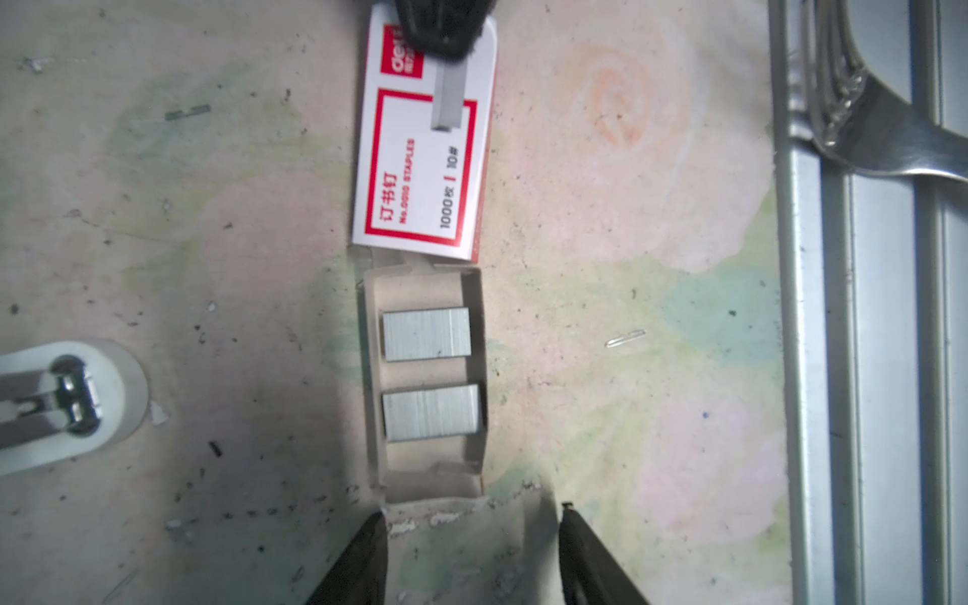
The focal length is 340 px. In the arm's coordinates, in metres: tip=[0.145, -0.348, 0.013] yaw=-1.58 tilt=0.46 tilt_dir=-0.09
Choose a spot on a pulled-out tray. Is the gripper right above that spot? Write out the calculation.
Pulled-out tray: pixel (414, 286)
Going straight down, the gripper lands at: (467, 516)
Offset right in the image ≈ -0.015 m
Offset up in the image ≈ 0.062 m
Image right, in the arm's axes = (cos(yaw), sin(yaw)) = (cos(-1.58), sin(-1.58)) = (-0.009, -1.000)
Image up, in the arm's axes = (-sin(yaw), cos(yaw)) = (1.000, -0.009)
Move = offset right × image right + offset up × image up = -0.015 × (-0.009, -1.000) + 0.062 × (1.000, -0.009) = (0.062, 0.014) m
Target = tip + move = (0.145, -0.348) + (0.062, 0.014) = (0.207, -0.334) m
Distance to move = √(0.062² + 0.014²) = 0.064 m
Lined up (within 0.02 m)? 0.064 ≥ 0.02, so no
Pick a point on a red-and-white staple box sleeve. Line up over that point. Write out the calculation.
Red-and-white staple box sleeve: pixel (424, 172)
Going straight down, the gripper lands at: (467, 516)
Offset right in the image ≈ -0.011 m
Offset up in the image ≈ 0.087 m
Image right, in the arm's axes = (cos(yaw), sin(yaw)) = (cos(-1.58), sin(-1.58)) = (-0.009, -1.000)
Image up, in the arm's axes = (-sin(yaw), cos(yaw)) = (1.000, -0.009)
Move = offset right × image right + offset up × image up = -0.011 × (-0.009, -1.000) + 0.087 × (1.000, -0.009) = (0.087, 0.010) m
Target = tip + move = (0.145, -0.348) + (0.087, 0.010) = (0.232, -0.338) m
Distance to move = √(0.087² + 0.010²) = 0.088 m
Lined up before the move (within 0.02 m)? 0.088 ≥ 0.02, so no
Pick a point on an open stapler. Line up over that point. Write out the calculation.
Open stapler: pixel (69, 404)
Going straight down, the gripper lands at: (467, 516)
Offset right in the image ≈ -0.096 m
Offset up in the image ≈ 0.035 m
Image right, in the arm's axes = (cos(yaw), sin(yaw)) = (cos(-1.58), sin(-1.58)) = (-0.009, -1.000)
Image up, in the arm's axes = (-sin(yaw), cos(yaw)) = (1.000, -0.009)
Move = offset right × image right + offset up × image up = -0.096 × (-0.009, -1.000) + 0.035 × (1.000, -0.009) = (0.036, 0.096) m
Target = tip + move = (0.145, -0.348) + (0.036, 0.096) = (0.181, -0.252) m
Distance to move = √(0.036² + 0.096²) = 0.103 m
Lined up before the move (within 0.02 m)? 0.103 ≥ 0.02, so no
